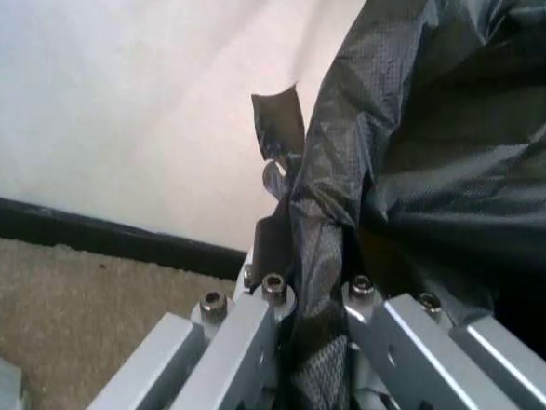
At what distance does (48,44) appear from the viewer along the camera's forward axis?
0.988ft

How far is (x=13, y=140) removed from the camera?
34.6 cm

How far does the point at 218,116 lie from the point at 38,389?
30.8 cm

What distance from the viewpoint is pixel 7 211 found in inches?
15.20

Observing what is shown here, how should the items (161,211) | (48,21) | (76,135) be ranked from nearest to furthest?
(48,21)
(76,135)
(161,211)

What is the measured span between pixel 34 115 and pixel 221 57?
0.21m

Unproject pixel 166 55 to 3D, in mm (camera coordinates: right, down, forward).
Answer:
(-114, -119, 322)

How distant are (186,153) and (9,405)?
259 mm

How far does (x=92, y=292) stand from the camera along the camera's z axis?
413 millimetres

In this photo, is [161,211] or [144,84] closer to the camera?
[144,84]

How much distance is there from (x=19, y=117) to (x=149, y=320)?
0.24 m

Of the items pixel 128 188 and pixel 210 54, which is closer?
pixel 210 54

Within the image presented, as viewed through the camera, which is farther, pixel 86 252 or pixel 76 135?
pixel 86 252

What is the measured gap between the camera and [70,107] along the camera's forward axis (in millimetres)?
336

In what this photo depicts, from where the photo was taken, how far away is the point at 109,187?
0.40m

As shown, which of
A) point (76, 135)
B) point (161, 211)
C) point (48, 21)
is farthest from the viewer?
point (161, 211)

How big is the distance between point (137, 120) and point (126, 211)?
114 millimetres

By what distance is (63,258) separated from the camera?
419mm

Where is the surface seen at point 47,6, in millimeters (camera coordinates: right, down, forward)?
(-212, -140, 284)

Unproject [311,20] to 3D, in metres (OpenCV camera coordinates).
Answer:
(0.041, -0.148, 0.324)

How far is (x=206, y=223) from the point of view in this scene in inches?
17.88

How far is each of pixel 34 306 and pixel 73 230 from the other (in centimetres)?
8.3

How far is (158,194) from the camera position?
414 millimetres
